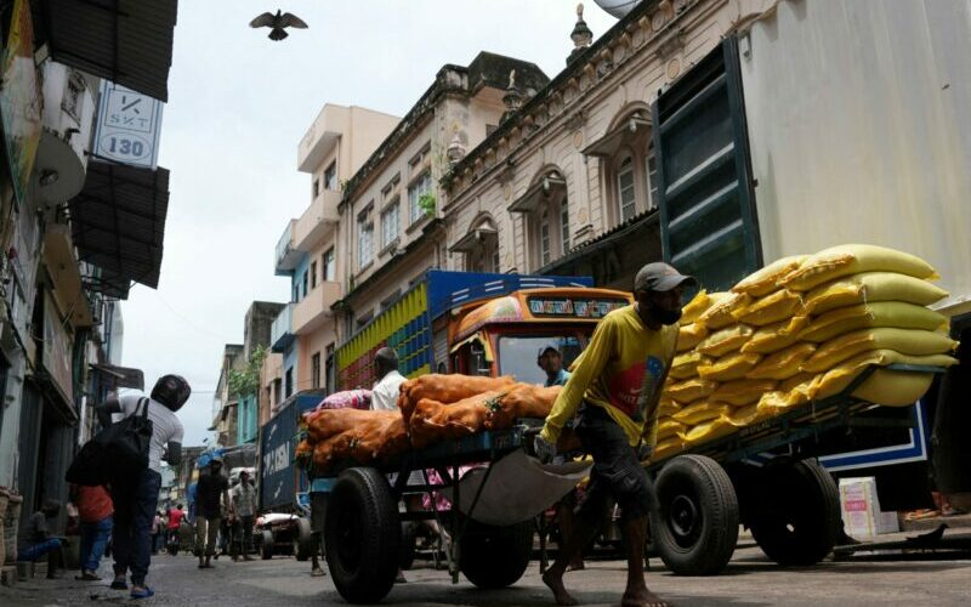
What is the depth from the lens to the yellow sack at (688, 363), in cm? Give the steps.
Opposite edges: (672, 363), (702, 363)
Actual span across the line of sight ≈ 23.4 cm
Span in the image = 702 − 672 = 30 px
Focal length ≈ 890 px
Distance from the camera = focal length × actual span / span in the image = 890 × 23.4 / 30 = 694.2 cm
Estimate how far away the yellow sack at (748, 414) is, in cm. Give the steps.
Opposite edges: (727, 421), (762, 408)
Actual span across the line of sight ≈ 27.3 cm
Span in the image = √((762 − 727)² + (421 − 408)²) = 37 px
Distance from the camera = focal length × actual span / span in the image = 890 × 27.3 / 37 = 656.7 cm
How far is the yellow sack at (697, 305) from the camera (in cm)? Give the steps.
Opposite edges: (709, 294), (680, 324)
Actual span across the line of sight ≈ 34.0 cm
Span in the image = √((709 − 680)² + (324 − 294)²) = 42 px
Distance from the camera = focal length × actual span / span in the image = 890 × 34.0 / 42 = 720.5 cm
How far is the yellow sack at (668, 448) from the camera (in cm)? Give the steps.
Opposite edges: (652, 452), (683, 444)
Actual span across the line of sight ≈ 26.3 cm
Span in the image = √((683 − 652)² + (452 − 444)²) = 32 px
Distance from the camera = focal length × actual span / span in the image = 890 × 26.3 / 32 = 731.5 cm
